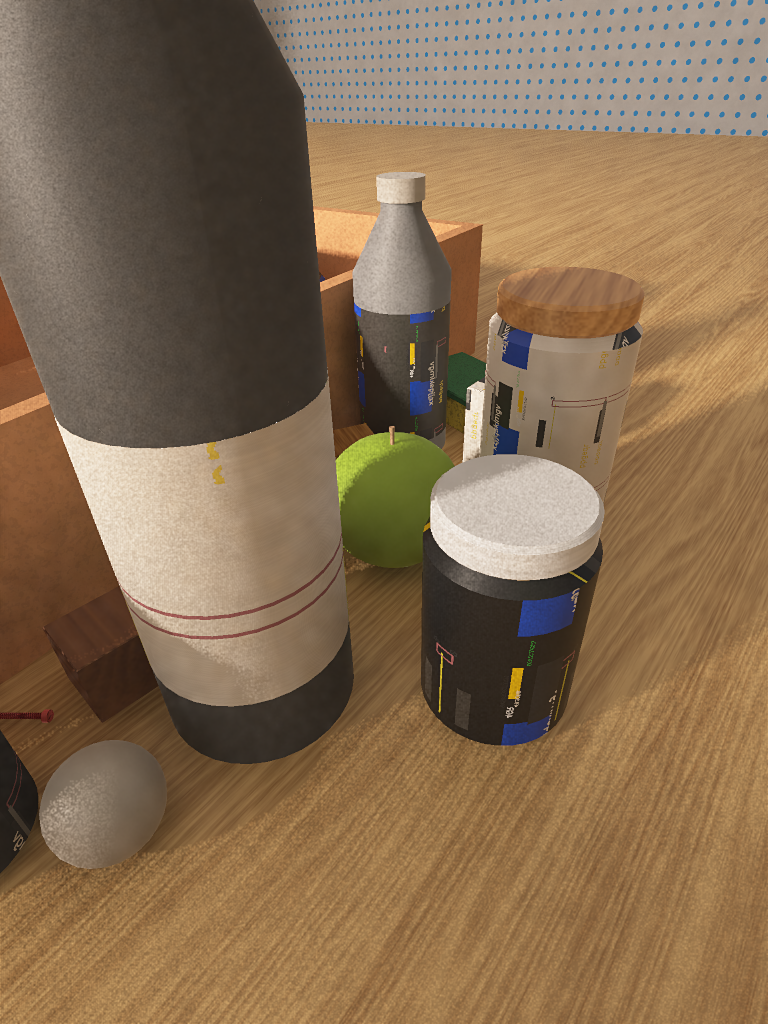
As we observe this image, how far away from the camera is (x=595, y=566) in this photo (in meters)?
0.218

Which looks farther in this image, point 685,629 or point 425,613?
point 685,629

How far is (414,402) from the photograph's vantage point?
1.395 feet

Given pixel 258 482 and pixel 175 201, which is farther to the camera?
pixel 258 482

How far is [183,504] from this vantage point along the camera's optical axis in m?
0.179

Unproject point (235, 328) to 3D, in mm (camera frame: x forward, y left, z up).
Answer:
(156, 38, 47)

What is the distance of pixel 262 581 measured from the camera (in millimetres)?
204

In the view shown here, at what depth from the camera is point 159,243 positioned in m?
0.138

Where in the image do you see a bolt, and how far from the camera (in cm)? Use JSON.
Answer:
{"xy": [43, 716], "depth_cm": 27.5}

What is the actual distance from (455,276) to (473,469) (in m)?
0.358

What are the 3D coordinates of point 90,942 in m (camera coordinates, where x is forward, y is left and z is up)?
(0.208, 0.100, -0.147)

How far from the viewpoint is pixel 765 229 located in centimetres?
101.3

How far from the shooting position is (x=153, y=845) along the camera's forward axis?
23.3 cm

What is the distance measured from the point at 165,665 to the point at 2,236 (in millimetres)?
152

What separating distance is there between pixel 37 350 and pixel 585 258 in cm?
89.4

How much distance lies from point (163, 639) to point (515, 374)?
7.88 inches

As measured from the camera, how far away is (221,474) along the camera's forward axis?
0.577 ft

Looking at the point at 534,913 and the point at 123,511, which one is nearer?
the point at 123,511
